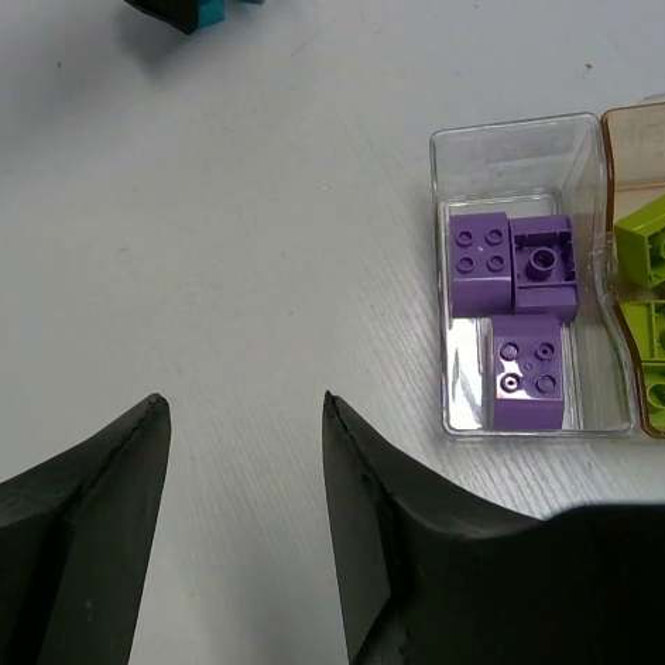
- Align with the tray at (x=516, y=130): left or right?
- right
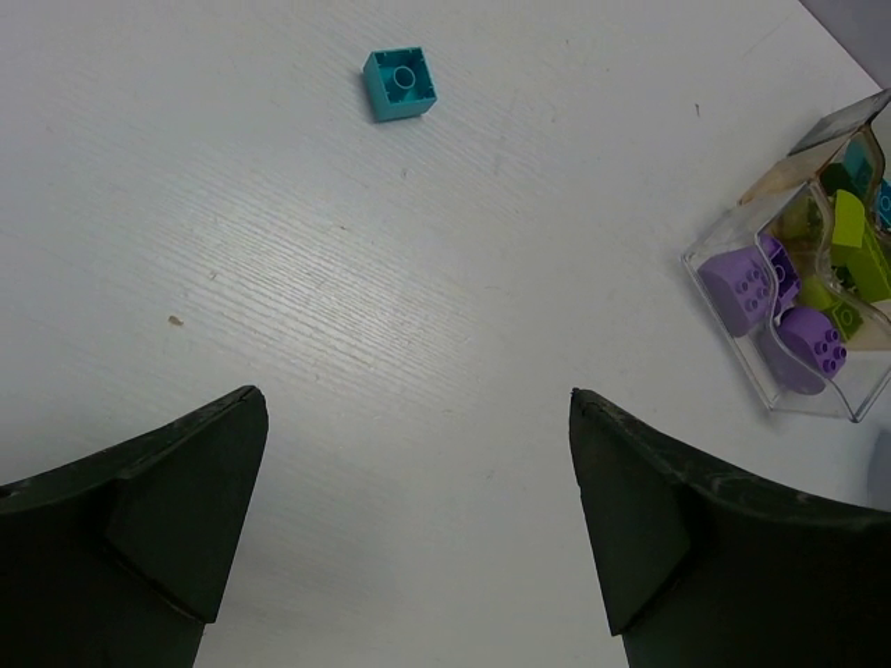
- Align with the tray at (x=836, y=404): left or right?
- right
